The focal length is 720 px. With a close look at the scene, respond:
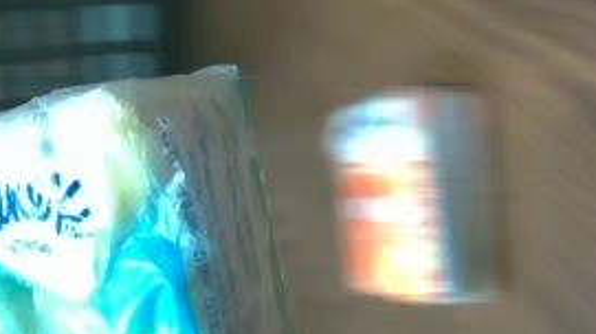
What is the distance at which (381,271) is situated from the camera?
27.6 cm

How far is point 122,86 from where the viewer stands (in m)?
0.088

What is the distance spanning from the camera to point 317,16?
37.3 cm

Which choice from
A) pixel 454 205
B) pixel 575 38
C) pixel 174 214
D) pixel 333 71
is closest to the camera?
pixel 174 214

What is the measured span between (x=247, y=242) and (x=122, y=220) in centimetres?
2.0

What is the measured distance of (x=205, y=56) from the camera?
557 millimetres

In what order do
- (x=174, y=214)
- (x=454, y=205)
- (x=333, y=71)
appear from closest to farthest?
(x=174, y=214), (x=454, y=205), (x=333, y=71)

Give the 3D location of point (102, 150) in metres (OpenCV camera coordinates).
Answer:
(-0.024, -0.002, 0.085)

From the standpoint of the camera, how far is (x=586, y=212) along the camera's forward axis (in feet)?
0.720

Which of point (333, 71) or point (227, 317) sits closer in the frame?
point (227, 317)

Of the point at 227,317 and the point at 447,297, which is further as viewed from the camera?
the point at 447,297

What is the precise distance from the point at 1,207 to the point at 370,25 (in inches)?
10.00

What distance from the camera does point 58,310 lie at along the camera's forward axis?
97 millimetres

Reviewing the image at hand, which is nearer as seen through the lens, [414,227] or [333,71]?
[414,227]

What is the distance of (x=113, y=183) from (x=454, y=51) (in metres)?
0.208

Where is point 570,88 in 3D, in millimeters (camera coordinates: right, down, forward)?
(81, -23, 222)

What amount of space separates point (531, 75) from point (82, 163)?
18.3cm

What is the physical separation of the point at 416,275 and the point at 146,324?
177 mm

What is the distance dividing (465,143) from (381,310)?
11.0 cm

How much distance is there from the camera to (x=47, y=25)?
1.583ft

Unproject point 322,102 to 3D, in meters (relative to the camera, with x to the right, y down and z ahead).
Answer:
(0.012, -0.034, 0.378)

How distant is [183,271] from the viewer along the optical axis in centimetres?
8.4

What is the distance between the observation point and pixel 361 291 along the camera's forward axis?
35.1 cm
